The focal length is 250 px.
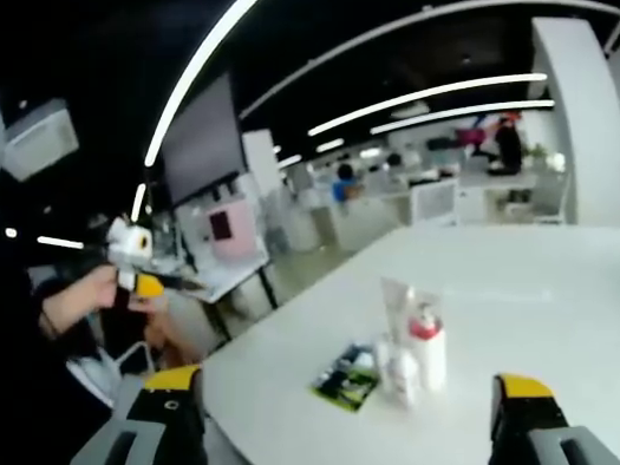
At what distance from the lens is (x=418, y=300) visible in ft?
0.965

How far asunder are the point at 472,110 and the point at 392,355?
5.131m

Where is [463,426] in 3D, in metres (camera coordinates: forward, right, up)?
(0.210, 0.196, -0.258)

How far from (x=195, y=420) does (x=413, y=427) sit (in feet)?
1.062

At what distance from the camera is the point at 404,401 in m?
0.283

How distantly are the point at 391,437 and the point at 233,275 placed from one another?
0.689 meters

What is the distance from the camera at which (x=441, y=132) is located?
4.135 metres

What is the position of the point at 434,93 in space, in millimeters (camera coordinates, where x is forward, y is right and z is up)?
(3902, 2249, 2795)

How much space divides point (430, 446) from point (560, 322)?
14.15 inches

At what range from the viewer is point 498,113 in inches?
132.67

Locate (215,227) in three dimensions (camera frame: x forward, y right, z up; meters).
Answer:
(0.993, -0.394, 0.029)

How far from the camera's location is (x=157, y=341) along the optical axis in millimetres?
1367

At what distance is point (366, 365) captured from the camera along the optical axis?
405 mm

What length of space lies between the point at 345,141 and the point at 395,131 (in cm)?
108.4

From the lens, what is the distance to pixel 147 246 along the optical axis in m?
0.379

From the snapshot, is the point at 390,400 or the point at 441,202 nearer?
the point at 390,400

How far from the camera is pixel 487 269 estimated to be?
584 millimetres

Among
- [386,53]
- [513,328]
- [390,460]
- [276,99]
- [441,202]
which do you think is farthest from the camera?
[276,99]

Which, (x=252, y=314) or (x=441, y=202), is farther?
(x=252, y=314)

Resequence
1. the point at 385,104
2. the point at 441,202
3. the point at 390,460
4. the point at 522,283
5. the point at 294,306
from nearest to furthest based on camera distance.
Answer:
the point at 390,460
the point at 522,283
the point at 294,306
the point at 441,202
the point at 385,104

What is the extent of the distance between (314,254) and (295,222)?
57.5 centimetres

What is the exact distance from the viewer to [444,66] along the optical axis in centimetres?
298.7
